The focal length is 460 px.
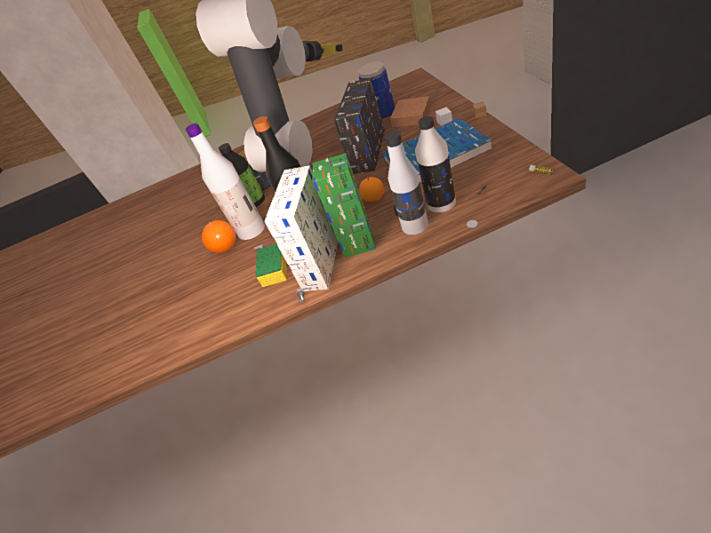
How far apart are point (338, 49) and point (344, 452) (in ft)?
3.989

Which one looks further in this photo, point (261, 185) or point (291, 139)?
point (261, 185)

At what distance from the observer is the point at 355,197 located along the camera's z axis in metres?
0.909

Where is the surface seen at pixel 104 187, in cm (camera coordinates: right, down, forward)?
(-106.3, -33.3, 194.6)

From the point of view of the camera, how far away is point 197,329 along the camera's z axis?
991mm

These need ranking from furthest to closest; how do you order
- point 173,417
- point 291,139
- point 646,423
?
point 173,417 → point 646,423 → point 291,139

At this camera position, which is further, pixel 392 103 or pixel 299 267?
pixel 392 103

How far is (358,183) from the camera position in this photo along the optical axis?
120.6 cm

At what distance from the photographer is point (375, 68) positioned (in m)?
1.324

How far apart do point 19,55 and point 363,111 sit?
1.297m

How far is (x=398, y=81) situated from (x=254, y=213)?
76.5 centimetres

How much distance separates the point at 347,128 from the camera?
114.4cm

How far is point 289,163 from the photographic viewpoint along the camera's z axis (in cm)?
96.5

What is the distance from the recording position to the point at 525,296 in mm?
1664

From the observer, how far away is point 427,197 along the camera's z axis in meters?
1.026

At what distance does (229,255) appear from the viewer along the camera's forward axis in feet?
3.752

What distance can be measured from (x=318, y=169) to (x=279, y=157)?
0.106 m

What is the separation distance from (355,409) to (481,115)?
3.275 ft

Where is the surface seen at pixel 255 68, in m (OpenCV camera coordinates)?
(-0.206, -0.408, 0.948)

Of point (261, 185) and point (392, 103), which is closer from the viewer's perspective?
point (261, 185)

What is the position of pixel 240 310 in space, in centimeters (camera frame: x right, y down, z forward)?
(-24.9, 9.5, 99.5)

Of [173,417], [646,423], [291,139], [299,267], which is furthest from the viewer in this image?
[173,417]

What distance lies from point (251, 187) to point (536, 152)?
0.722m
